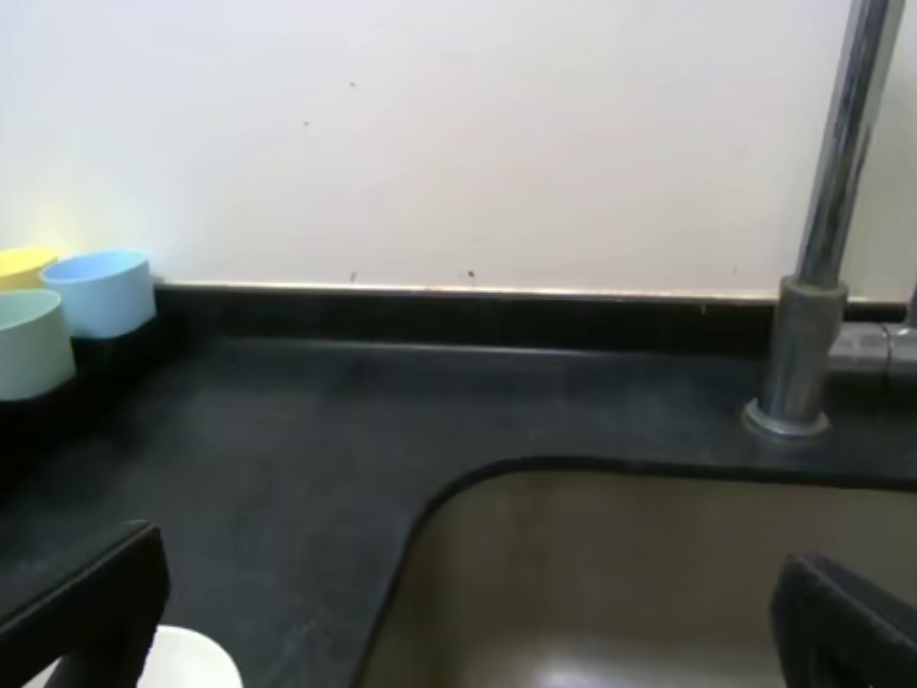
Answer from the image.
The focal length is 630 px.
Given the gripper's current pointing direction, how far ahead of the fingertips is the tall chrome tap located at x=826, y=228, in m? 0.279
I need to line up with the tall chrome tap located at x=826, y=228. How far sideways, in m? right: 0.200
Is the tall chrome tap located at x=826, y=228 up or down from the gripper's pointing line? down
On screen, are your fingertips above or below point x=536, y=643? above
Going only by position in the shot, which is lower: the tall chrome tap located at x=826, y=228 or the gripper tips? the gripper tips
